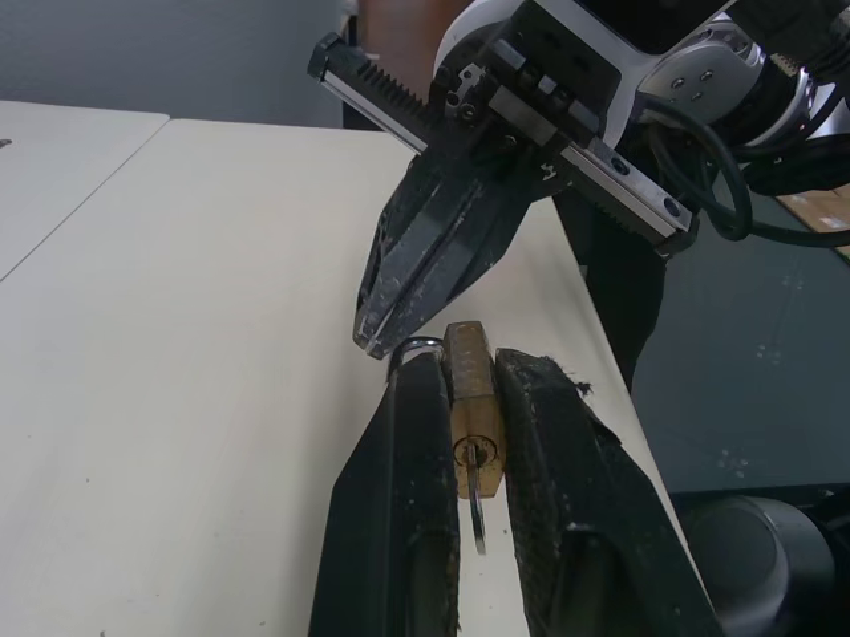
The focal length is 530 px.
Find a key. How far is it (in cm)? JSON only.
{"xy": [476, 494], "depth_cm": 8.7}
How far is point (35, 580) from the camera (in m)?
0.19
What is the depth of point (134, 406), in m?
0.25
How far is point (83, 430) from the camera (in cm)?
24.2
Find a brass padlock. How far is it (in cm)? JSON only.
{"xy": [473, 410], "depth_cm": 8.8}
